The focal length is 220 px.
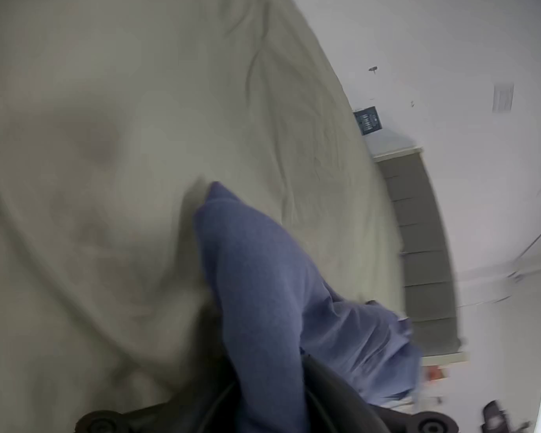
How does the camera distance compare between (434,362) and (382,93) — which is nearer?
(434,362)

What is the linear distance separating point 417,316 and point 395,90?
111.1cm

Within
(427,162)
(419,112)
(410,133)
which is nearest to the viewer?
(419,112)

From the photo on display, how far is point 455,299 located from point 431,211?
1.522ft

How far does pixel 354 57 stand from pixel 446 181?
1260 millimetres

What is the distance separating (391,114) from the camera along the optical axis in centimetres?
107.7

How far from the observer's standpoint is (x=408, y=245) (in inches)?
37.91

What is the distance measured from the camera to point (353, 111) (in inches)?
43.64

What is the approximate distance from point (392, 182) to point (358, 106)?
1.552ft

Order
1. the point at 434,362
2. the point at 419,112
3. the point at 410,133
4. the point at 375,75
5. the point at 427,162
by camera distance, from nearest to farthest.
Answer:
1. the point at 434,362
2. the point at 375,75
3. the point at 419,112
4. the point at 410,133
5. the point at 427,162

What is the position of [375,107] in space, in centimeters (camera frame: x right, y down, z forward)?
(57.5, -61.4, 106.3)

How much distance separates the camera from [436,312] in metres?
0.745

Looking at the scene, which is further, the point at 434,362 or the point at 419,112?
the point at 419,112

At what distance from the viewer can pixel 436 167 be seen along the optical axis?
1.330 meters

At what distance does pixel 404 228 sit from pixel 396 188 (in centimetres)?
25.0

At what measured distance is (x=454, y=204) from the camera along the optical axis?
1.417 m

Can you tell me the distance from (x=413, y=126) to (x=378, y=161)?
0.324 meters

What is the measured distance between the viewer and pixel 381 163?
4.159 feet

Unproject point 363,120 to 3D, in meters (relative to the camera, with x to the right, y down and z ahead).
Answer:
(0.532, -0.561, 1.153)

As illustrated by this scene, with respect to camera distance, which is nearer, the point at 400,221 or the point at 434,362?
the point at 434,362

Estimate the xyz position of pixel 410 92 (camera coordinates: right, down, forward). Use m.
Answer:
(0.734, -0.676, 0.927)

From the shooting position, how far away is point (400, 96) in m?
0.966

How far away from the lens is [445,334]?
0.676 m
